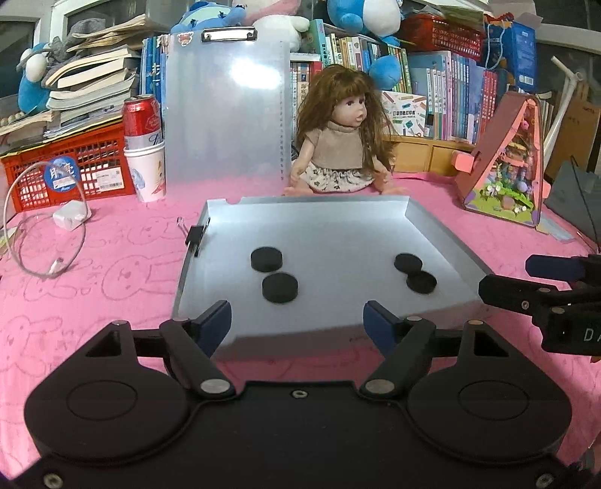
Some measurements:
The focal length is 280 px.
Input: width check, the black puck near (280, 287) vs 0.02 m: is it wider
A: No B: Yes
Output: B: Yes
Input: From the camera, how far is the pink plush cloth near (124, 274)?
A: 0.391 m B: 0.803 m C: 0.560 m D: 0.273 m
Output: D: 0.273 m
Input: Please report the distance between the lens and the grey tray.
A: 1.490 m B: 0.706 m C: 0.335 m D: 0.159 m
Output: C: 0.335 m
